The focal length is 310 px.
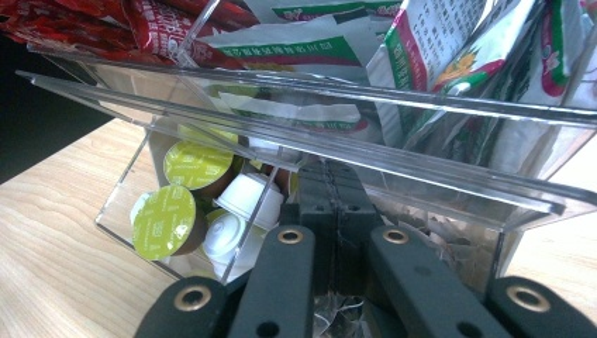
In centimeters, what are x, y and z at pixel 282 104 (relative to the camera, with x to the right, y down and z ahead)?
(-0.6, -2.2, 10.8)

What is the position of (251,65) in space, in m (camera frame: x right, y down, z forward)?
(-0.020, -0.045, 0.133)

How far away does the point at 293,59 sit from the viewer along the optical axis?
0.12m

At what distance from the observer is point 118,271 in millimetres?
294

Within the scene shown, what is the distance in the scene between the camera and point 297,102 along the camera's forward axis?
0.10m

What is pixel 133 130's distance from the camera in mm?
510

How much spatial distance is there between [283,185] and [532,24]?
6.47 inches

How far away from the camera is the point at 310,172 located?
114 mm

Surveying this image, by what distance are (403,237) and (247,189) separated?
156 mm

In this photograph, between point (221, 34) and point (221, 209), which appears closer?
point (221, 34)

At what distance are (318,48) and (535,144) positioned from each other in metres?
0.08

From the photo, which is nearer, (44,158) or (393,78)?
(393,78)

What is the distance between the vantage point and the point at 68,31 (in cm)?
14.1

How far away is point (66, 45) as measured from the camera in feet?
0.46

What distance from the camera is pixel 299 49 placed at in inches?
4.45

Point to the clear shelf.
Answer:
(393, 165)

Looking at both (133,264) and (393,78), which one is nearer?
(393,78)

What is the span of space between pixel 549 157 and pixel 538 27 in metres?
0.04
